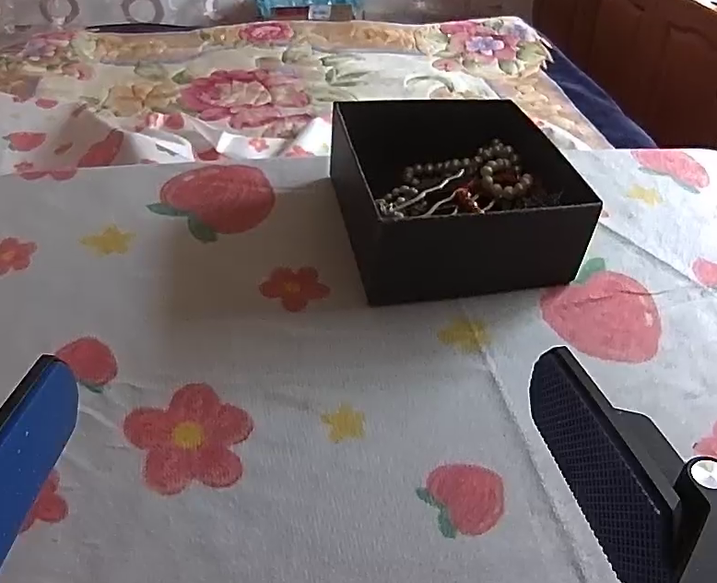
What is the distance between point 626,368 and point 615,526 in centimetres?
22.5

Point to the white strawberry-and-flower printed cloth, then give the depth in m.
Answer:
(307, 493), 0.222 m

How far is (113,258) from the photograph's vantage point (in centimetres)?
31.1

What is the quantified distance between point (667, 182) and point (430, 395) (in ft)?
1.01

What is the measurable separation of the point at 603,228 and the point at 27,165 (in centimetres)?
81.2

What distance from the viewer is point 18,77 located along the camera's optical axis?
99.8 centimetres

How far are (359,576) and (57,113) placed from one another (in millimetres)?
1018

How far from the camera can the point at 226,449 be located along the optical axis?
23.3 centimetres

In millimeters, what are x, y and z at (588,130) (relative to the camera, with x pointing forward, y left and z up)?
(1093, -491, 320)

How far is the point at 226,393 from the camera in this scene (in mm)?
255

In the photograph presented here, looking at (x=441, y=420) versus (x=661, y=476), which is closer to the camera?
(x=661, y=476)

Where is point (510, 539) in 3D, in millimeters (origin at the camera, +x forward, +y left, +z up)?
(212, -63, -103)

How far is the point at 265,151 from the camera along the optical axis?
3.002ft

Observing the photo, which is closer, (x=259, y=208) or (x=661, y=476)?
(x=661, y=476)

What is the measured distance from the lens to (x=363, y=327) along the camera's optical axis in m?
0.29

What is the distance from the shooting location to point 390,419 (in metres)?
0.25

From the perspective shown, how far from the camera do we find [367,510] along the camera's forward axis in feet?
0.72
